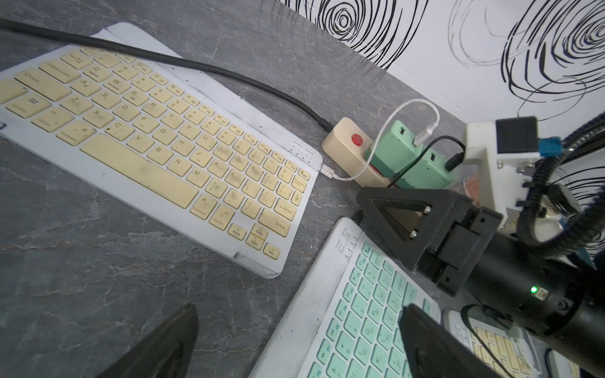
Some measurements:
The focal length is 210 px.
Q1. What's the left-right and up-down distance between where the gripper is pointing and the power strip near (340, 137)?
A1. Right by 47 millimeters; up by 28 millimeters

Q2. If the gripper moves 250 millimeters in the direction it points, is it still short of the power strip near (340, 137), or not?
A2. No

